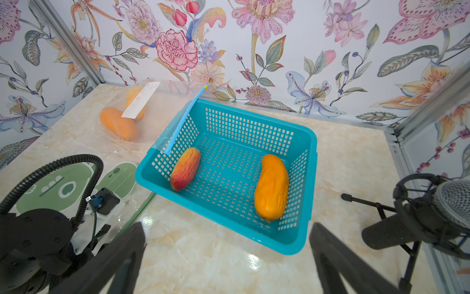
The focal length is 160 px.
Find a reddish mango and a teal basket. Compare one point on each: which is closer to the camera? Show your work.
Reddish mango: at (185, 168), depth ≈ 40.9 cm
Teal basket: at (313, 163), depth ≈ 34.4 cm
Comparison: 34.4 < 40.9
Closer to the camera: teal basket
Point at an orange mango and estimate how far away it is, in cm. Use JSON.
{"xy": [272, 186], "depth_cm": 36.1}
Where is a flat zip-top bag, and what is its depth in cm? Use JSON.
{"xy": [64, 185], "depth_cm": 46.3}
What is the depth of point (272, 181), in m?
0.369
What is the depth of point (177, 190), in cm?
40.1
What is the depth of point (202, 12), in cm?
44.0
